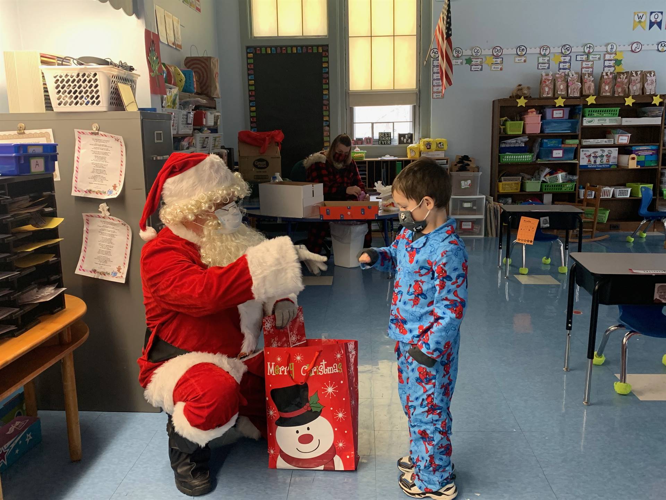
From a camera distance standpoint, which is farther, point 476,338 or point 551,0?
point 551,0

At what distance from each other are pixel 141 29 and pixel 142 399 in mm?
2103

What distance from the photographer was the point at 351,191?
217 inches

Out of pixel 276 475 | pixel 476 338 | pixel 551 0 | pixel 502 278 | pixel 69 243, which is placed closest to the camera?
pixel 276 475

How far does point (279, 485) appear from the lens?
86.7 inches

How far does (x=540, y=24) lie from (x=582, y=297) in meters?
4.40

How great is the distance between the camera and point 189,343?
2.24 metres

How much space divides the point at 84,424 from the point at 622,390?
2.72 meters

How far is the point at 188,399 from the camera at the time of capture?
207 cm

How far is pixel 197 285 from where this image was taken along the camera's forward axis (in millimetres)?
2014

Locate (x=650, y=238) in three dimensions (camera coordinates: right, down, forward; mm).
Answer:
(4006, -142, 7012)

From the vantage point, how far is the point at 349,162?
18.5 feet

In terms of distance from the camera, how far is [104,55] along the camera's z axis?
3.32 m

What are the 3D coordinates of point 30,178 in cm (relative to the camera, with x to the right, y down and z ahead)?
(-117, -27, 214)

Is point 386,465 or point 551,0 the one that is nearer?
point 386,465

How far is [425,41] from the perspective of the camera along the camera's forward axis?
7.61 m

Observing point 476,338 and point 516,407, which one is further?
point 476,338

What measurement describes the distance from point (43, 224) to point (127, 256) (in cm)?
50

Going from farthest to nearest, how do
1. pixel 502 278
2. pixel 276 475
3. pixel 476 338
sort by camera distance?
pixel 502 278 > pixel 476 338 > pixel 276 475

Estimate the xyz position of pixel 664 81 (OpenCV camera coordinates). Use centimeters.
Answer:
(447, -228, 750)

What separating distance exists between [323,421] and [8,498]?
1.24m

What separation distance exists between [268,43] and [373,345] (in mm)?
5338

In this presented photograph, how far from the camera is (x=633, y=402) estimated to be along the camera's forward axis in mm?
2824
